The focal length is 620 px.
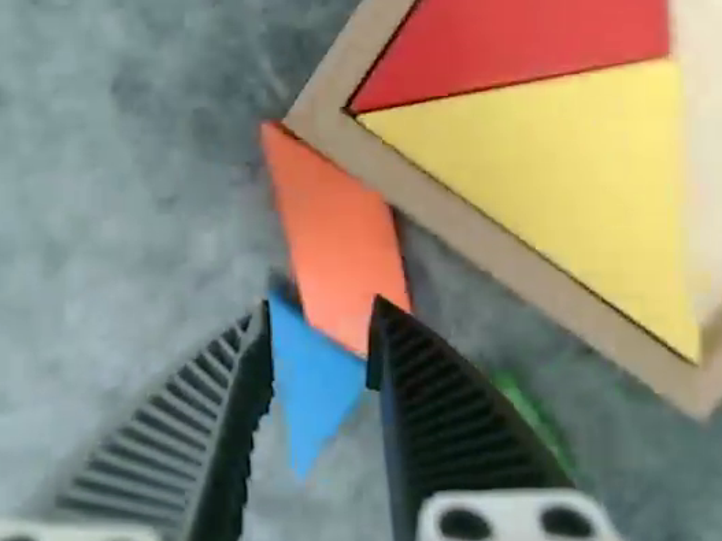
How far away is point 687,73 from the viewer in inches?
4.59

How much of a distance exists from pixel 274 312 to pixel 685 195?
90 mm

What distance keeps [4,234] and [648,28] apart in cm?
14.9

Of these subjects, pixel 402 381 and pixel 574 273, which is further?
pixel 574 273

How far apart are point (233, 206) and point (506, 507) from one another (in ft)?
0.31

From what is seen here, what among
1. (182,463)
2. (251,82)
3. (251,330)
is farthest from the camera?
(251,82)

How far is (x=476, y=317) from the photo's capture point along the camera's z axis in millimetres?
152

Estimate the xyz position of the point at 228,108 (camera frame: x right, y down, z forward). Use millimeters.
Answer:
(-30, -37, 139)

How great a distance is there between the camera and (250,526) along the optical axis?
0.567 feet

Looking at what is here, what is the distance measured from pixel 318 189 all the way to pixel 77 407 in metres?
0.09

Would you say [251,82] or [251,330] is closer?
[251,330]

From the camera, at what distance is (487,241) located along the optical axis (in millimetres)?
130

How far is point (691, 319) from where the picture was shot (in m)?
0.13

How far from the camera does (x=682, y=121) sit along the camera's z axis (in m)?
0.12

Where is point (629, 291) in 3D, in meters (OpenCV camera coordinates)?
(0.054, 0.004, 0.131)

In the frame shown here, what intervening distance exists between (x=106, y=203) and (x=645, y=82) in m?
0.12

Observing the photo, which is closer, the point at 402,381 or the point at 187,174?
the point at 402,381

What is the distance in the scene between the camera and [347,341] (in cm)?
15.0

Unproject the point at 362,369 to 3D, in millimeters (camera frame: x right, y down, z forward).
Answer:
(0, 24, 153)

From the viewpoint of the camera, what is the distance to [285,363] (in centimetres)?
15.3

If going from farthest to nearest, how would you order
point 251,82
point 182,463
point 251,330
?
point 251,82, point 251,330, point 182,463

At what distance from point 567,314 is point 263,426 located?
0.264ft

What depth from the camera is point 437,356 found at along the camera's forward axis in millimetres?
109
